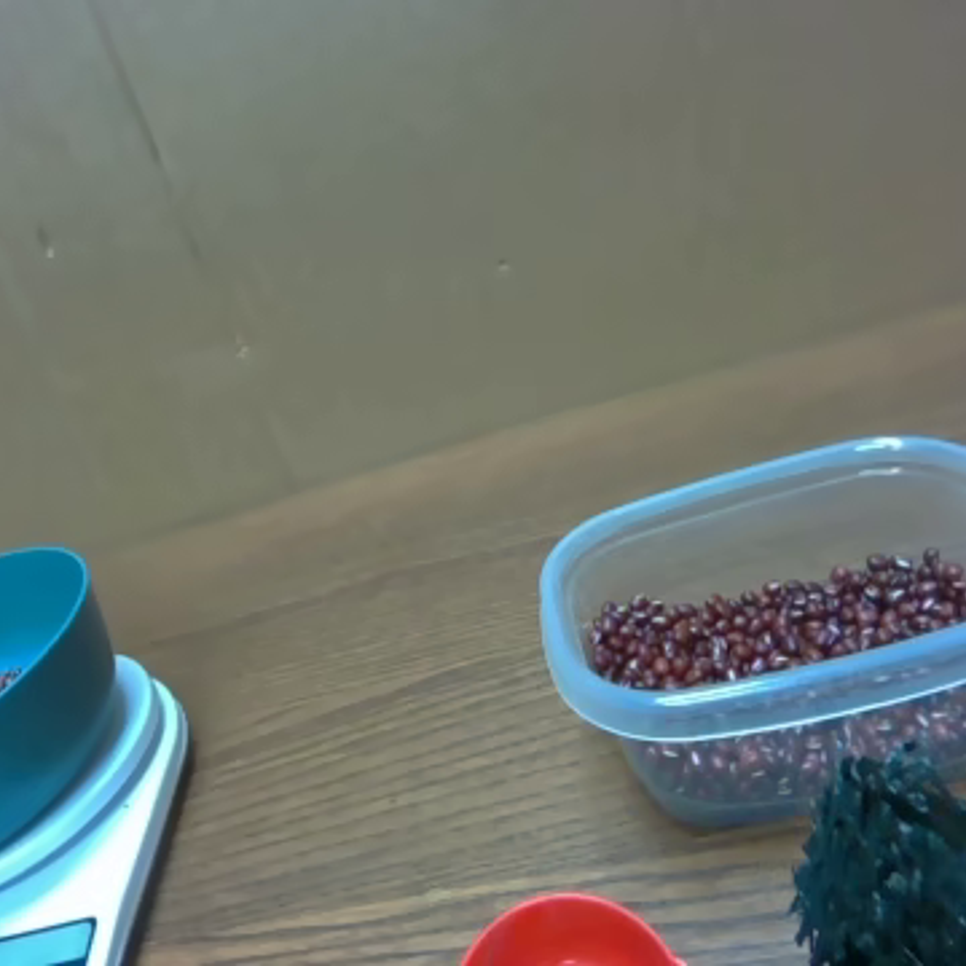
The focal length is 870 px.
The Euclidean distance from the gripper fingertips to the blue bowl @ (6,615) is 16 inches.
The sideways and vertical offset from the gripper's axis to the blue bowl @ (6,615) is 8 inches left and 7 inches down.
